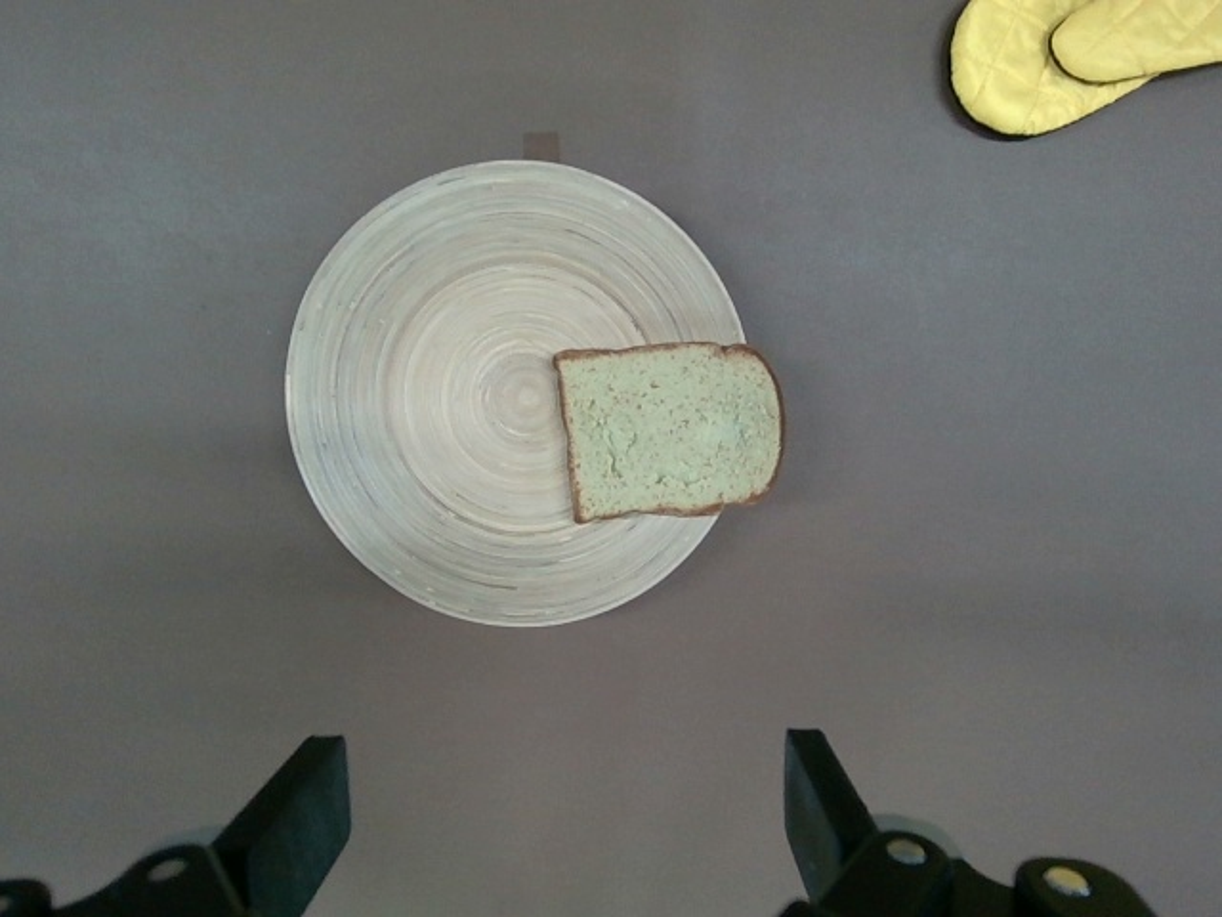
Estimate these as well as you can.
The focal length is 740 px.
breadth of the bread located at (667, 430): 0.139 m
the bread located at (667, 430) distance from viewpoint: 0.474 m
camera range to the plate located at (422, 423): 0.507 m
